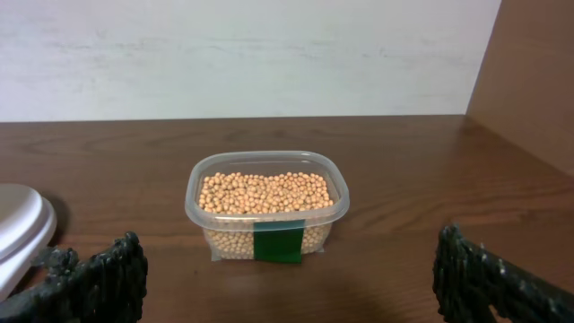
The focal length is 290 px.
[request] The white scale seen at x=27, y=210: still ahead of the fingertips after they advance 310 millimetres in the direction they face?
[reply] no
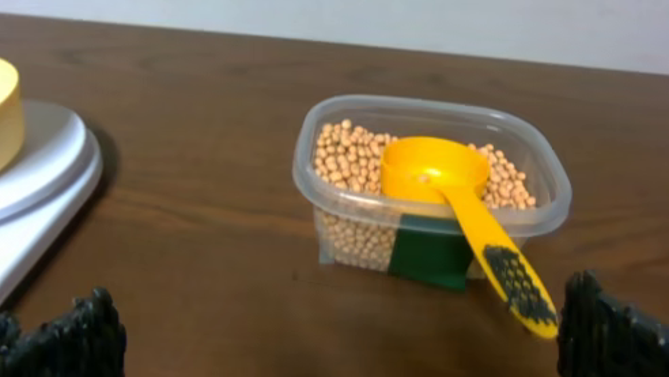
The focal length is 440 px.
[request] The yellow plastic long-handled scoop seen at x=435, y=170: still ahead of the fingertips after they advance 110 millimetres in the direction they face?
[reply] yes
